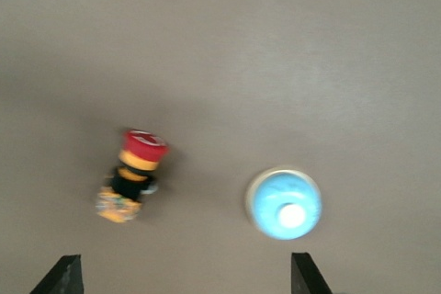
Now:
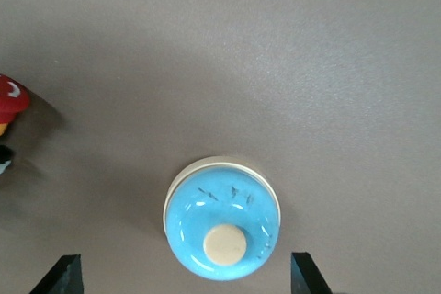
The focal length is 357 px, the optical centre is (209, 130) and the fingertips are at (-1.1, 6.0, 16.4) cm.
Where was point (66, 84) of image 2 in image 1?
[185, 135]
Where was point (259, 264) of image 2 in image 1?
[311, 227]
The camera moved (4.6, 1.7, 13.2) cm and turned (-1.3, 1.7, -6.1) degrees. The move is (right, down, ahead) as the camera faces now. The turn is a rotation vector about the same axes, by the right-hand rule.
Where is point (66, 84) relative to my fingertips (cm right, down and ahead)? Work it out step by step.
Match in image 1: (185, 135)
Lens distortion: small
With the camera's turn undone = (185, 135) rotated by (1.3, -1.7, 6.1) degrees = (174, 124)
Parallax in x = 174 - 66 = 108 px
Pixels from centre = 174 - 209 = -35 px
Depth = (focal length * move right - pixels from centre * move ahead) / parallax = (357 * 4.6 - (-35) * 13.2) / 108 = (1642.2 - (-462)) / 108 = 2104.2 / 108 = 19.5 cm
Right of the camera = (x - centre x) * depth / focal length = (66 - 209) * 19.5 / 357 = -7.8 cm
Down from the camera = (y - centre y) * depth / focal length = (84 - 130) * 19.5 / 357 = -2.5 cm
From the fingertips = (right, down, depth) - fingertips = (-7.8, -2.5, 19.5) - (-1.1, 6.0, 16.4) = (-6.7, -8.5, 3.1) cm
Would the fingertips close on that exact spot? no
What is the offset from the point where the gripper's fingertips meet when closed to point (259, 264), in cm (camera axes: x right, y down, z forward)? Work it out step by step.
Match in image 1: (311, 227)
Lens distortion: small
With the camera's turn undone = (311, 227) rotated by (1.3, -1.7, 6.1) degrees = (289, 227)
Parallax in y = 227 - 264 = -37 px
Pixels from centre = 227 - 130 = 97 px
Depth = (focal length * move down - pixels from centre * move ahead) / parallax = (357 * 1.7 - 97 * 13.2) / (-37) = (606.9 - 1280.4) / (-37) = -673.5 / (-37) = 18.2 cm
Right of the camera = (x - centre x) * depth / focal length = (259 - 209) * 18.2 / 357 = 2.5 cm
Down from the camera = (y - centre y) * depth / focal length = (264 - 130) * 18.2 / 357 = 6.8 cm
From the fingertips = (right, down, depth) - fingertips = (2.5, 6.8, 18.2) - (-1.1, 6.0, 16.4) = (3.6, 0.8, 1.8) cm
Would the fingertips close on that exact spot? no
